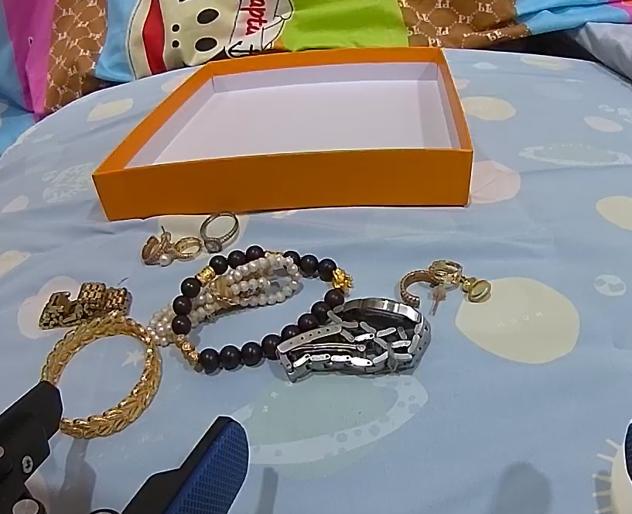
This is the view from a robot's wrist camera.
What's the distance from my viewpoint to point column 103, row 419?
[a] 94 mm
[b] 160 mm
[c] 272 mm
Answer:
[b] 160 mm
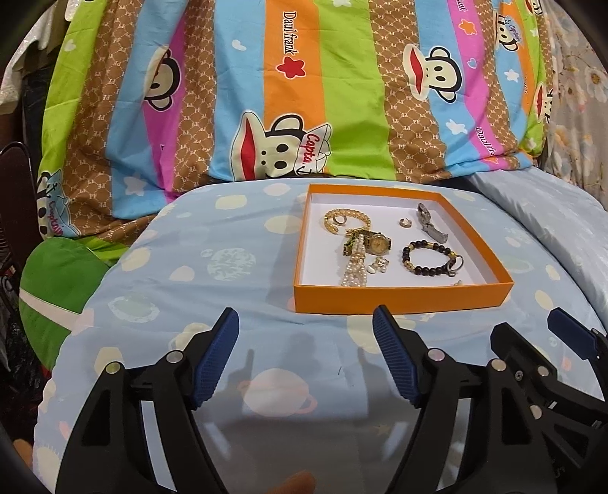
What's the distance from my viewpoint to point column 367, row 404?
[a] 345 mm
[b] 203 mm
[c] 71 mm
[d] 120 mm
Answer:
[d] 120 mm
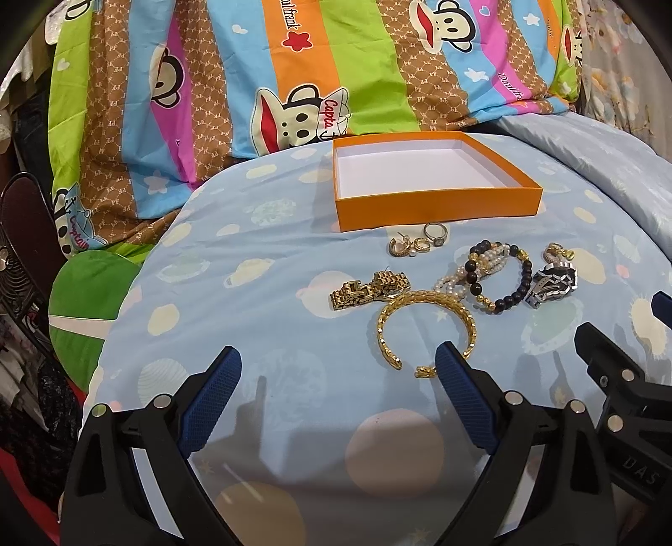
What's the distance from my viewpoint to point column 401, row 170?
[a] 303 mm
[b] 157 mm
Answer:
[a] 303 mm
